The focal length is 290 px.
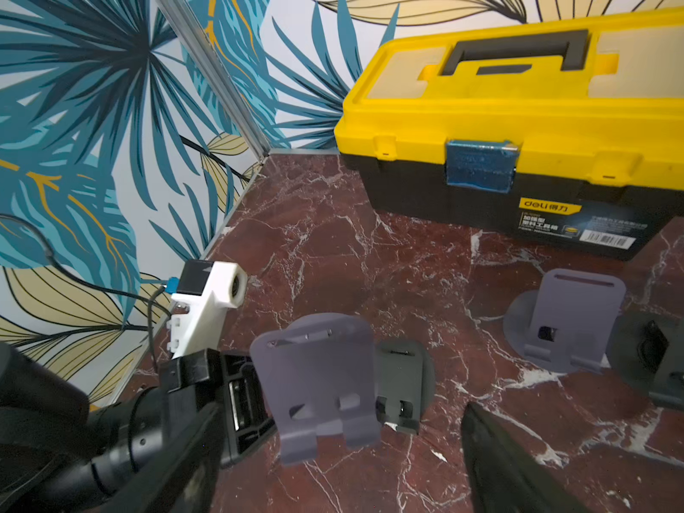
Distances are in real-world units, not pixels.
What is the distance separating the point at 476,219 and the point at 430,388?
0.689 ft

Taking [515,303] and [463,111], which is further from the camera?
[515,303]

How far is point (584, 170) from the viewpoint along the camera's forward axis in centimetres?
25.2

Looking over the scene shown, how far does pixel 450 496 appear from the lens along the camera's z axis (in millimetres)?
280

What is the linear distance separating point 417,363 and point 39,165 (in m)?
0.552

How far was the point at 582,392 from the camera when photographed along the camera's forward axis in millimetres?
289

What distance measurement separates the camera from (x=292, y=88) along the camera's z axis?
1.811ft

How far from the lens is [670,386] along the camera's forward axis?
0.243 metres

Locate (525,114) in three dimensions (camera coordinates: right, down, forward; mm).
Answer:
(160, -116, 253)

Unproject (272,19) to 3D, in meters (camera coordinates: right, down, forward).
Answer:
(-0.113, -0.360, 0.464)

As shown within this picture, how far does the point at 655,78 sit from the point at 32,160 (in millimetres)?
683

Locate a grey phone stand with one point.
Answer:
(317,381)

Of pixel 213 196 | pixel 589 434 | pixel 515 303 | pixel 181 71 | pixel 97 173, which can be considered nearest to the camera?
pixel 589 434

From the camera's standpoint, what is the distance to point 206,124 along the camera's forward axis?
0.596 metres

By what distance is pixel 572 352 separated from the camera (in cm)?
27.1

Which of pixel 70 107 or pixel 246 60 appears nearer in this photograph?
pixel 70 107

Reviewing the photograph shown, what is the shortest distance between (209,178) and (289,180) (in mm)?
179

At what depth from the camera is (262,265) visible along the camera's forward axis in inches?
19.87
